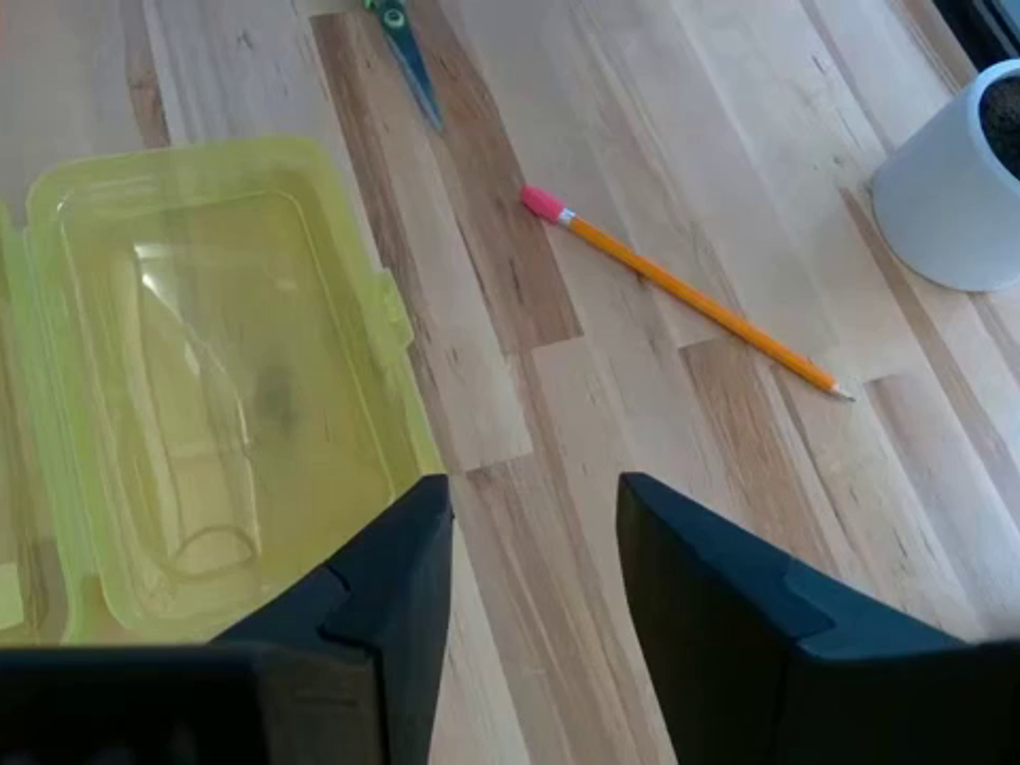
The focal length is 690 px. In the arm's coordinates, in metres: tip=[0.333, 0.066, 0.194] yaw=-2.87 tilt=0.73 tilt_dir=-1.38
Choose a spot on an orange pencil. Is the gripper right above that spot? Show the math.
Orange pencil: at (547, 209)
Spot straight below the gripper: (470, 596)
Offset right in the picture ~ 0.039 m
Offset up in the picture ~ 0.199 m
Picture right, in the arm's axes = (cos(yaw), sin(yaw)) = (cos(-2.87), sin(-2.87)) = (-0.963, -0.268)
Picture up, in the arm's axes = (-sin(yaw), cos(yaw)) = (0.268, -0.963)
Move = offset right * picture right + offset up * picture up = 0.039 * (-0.963, -0.268) + 0.199 * (0.268, -0.963) = (0.016, -0.202) m
Target = tip + move = (0.333, 0.066) + (0.016, -0.202) = (0.349, -0.136) m
Distance to move = sqrt(0.016**2 + (-0.202)**2) = 0.203 m
Lined up (within 0.02 m)? 0.203 >= 0.02, so no
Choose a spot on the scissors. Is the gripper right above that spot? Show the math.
Scissors: at (419, 83)
Spot straight below the gripper: (470, 596)
Offset right in the picture ~ -0.033 m
Offset up in the picture ~ 0.280 m
Picture right, in the arm's axes = (cos(yaw), sin(yaw)) = (cos(-2.87), sin(-2.87)) = (-0.963, -0.268)
Picture up, in the arm's axes = (-sin(yaw), cos(yaw)) = (0.268, -0.963)
Move = offset right * picture right + offset up * picture up = -0.033 * (-0.963, -0.268) + 0.280 * (0.268, -0.963) = (0.107, -0.261) m
Target = tip + move = (0.333, 0.066) + (0.107, -0.261) = (0.440, -0.195) m
Distance to move = sqrt(0.107**2 + (-0.261)**2) = 0.282 m
Lined up (within 0.02 m)? 0.282 >= 0.02, so no
